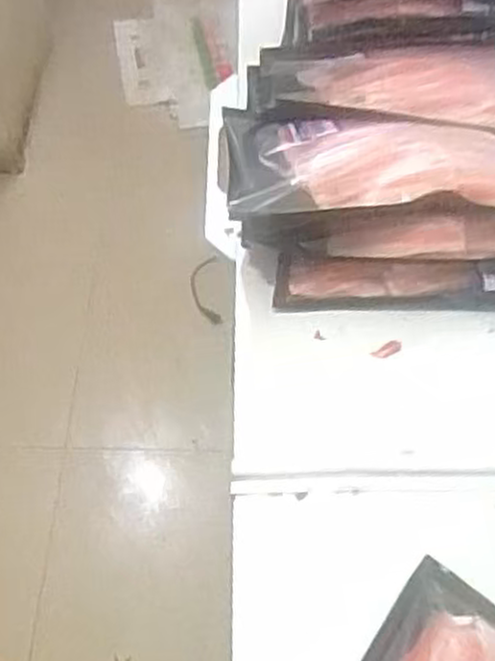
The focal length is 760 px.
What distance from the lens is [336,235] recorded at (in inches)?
28.02

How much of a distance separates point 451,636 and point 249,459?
0.202 m

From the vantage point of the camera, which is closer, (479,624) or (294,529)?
(479,624)

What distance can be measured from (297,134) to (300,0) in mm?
197

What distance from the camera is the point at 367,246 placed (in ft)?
2.337

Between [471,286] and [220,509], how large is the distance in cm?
108.1

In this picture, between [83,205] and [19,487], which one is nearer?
[19,487]

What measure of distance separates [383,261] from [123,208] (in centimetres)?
179.1

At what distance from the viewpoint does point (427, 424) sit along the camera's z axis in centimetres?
64.1

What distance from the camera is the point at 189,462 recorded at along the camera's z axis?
5.731 ft

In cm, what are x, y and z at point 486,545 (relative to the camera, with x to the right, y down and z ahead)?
(18.3, 16.5, 59.0)

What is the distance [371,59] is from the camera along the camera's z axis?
2.877ft

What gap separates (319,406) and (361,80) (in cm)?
40.8

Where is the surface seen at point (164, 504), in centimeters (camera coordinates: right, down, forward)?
(-18.6, 38.9, 168.5)

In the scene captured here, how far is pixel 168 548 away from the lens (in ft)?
5.303

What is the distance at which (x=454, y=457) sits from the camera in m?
0.619

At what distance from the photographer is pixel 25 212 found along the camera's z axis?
7.633 ft

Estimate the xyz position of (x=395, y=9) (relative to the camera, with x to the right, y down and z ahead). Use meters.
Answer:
(0.165, -0.359, 0.874)

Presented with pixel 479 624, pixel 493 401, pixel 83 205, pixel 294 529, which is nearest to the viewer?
pixel 479 624

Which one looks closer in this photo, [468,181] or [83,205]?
[468,181]

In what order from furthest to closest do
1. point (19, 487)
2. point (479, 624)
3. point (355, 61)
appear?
point (19, 487), point (355, 61), point (479, 624)

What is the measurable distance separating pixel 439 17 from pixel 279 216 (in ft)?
1.152

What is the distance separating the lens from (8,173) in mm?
2398
